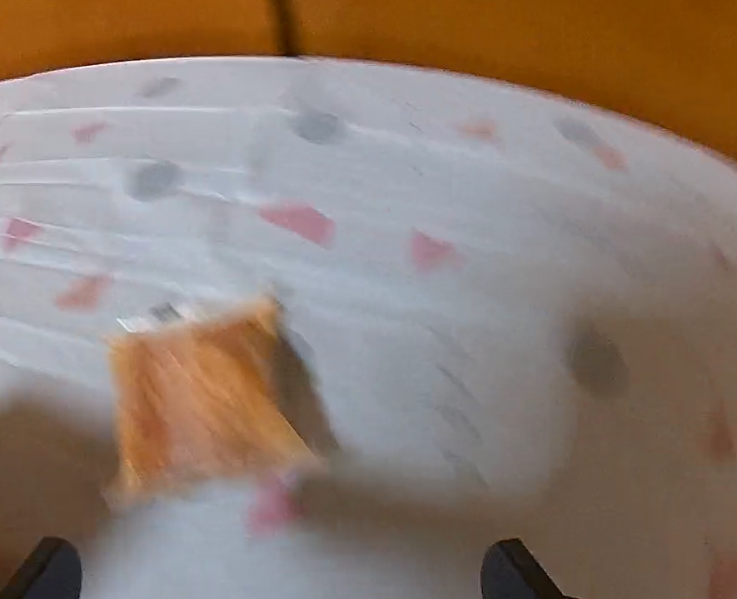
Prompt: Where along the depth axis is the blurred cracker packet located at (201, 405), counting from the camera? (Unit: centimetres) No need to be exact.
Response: 17 centimetres

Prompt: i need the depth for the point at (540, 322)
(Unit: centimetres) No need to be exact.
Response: 22 centimetres

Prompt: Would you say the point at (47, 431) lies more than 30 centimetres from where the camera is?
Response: no

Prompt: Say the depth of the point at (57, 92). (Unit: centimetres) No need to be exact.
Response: 34 centimetres

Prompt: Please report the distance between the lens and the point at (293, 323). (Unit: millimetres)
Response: 215 millimetres

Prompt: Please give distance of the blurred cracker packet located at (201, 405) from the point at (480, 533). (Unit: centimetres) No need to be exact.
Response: 11 centimetres

